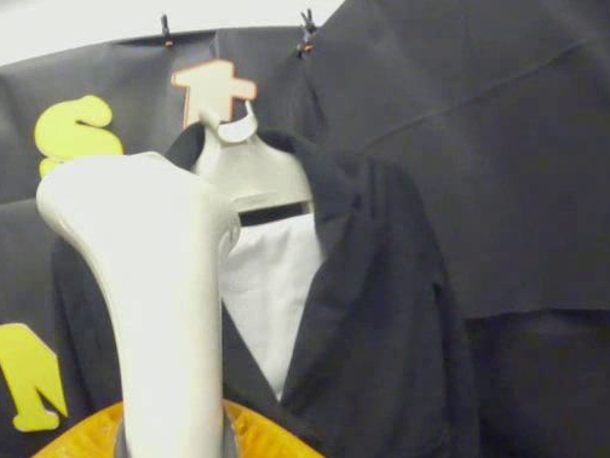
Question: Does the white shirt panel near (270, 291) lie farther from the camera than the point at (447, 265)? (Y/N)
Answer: N.

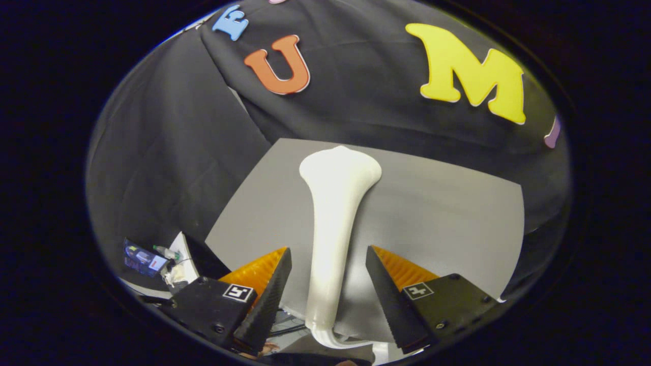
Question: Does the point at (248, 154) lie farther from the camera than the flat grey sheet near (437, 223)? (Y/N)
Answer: Y.

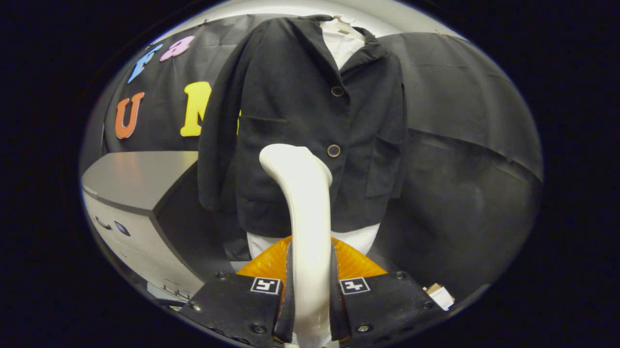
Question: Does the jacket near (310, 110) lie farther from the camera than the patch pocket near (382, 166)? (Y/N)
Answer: N.

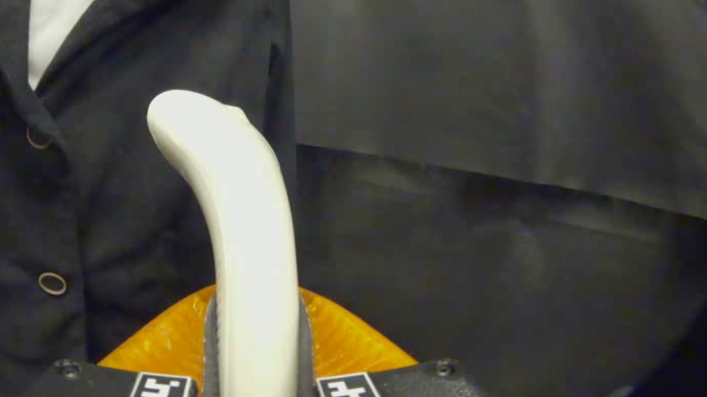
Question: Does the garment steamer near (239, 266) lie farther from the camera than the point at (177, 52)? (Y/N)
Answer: N.

